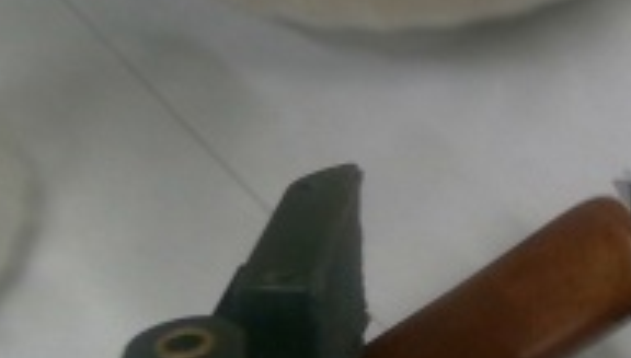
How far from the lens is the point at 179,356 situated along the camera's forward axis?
71 mm

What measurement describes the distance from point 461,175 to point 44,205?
0.088 metres

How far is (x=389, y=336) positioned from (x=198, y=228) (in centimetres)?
6.4

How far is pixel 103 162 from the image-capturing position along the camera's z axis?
0.162m

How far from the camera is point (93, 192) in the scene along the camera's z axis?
160mm

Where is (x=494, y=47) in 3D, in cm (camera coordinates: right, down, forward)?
(3.8, -2.8, 14.9)

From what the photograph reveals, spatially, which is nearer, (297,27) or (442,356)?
(442,356)

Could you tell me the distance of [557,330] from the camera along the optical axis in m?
0.086

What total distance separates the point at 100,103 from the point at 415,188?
0.075 m

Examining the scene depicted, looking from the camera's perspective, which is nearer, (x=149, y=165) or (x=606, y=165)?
(x=606, y=165)

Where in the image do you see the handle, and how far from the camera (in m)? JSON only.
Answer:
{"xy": [511, 316], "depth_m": 0.088}

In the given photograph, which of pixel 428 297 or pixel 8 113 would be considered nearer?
pixel 428 297

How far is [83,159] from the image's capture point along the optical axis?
16.4 centimetres

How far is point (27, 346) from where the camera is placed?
148 millimetres

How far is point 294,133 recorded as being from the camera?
15.3cm

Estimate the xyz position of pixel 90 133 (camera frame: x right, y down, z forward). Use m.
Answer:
(-0.048, -0.010, 0.167)

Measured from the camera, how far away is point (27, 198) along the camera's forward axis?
0.515 ft
